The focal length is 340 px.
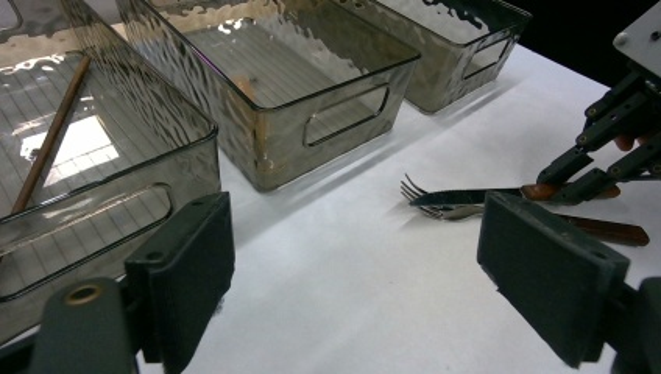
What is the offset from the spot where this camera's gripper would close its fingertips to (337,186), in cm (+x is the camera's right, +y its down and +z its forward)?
(-0.4, -0.8, 15.2)

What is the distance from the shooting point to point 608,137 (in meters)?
0.257

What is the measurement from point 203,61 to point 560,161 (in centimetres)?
28.4

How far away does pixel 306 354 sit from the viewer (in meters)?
0.183

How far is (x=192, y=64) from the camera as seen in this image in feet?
0.789

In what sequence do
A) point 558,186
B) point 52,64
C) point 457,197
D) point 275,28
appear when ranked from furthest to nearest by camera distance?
point 275,28 > point 52,64 > point 558,186 > point 457,197

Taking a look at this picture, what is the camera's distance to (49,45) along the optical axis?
0.312 m

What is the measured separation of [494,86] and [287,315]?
36.6 centimetres

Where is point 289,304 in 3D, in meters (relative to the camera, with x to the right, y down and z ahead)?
(-0.024, 0.069, 0.199)

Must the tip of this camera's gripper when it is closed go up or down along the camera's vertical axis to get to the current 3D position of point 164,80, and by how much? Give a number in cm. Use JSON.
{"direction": "up", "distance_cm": 7.1}

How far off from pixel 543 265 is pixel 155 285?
0.263 ft

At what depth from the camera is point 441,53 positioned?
0.994 ft

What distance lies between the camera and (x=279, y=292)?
20.3 centimetres

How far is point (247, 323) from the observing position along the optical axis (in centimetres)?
18.9

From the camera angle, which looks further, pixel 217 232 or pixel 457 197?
pixel 457 197

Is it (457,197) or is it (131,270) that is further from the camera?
(457,197)

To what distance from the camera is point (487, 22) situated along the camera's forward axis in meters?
0.404

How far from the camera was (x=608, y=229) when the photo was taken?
10.46 inches

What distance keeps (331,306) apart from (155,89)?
17.7cm

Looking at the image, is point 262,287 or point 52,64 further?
point 52,64

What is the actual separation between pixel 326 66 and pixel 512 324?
0.941 ft

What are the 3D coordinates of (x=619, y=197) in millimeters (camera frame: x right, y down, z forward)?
(265, 9, 307)

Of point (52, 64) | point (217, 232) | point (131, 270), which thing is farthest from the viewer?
point (52, 64)

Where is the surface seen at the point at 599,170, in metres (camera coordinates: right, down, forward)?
(0.199, -0.012, 0.249)

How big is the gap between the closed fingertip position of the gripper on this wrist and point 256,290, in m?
0.117

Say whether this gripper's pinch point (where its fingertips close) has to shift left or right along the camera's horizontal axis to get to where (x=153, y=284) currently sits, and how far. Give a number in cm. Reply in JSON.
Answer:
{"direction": "left", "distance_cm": 4.3}

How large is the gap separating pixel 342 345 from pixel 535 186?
20.8cm
